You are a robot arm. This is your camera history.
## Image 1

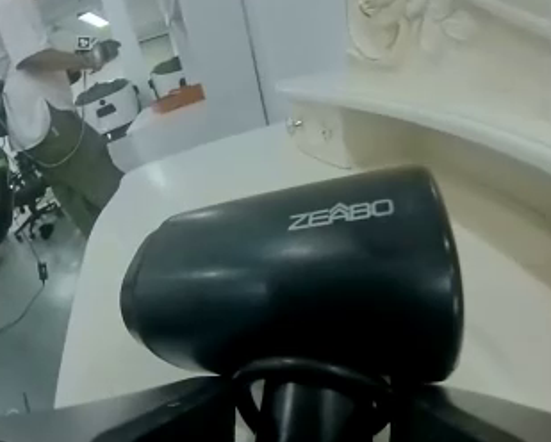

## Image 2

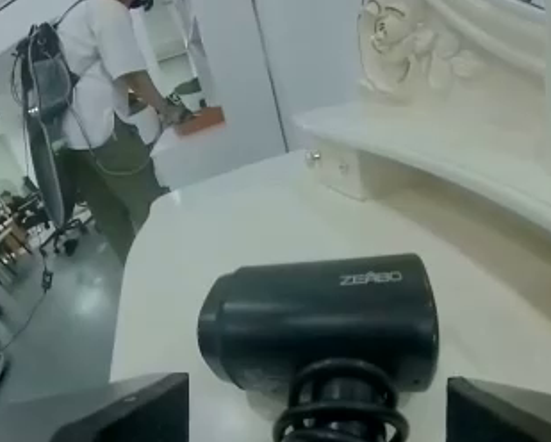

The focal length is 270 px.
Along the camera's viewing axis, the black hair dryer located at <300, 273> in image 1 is 8.5 cm out.
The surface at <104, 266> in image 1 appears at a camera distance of 24.9 cm.
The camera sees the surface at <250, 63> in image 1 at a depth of 113.2 cm.
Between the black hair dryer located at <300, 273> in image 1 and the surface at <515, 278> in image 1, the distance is 15.1 cm.
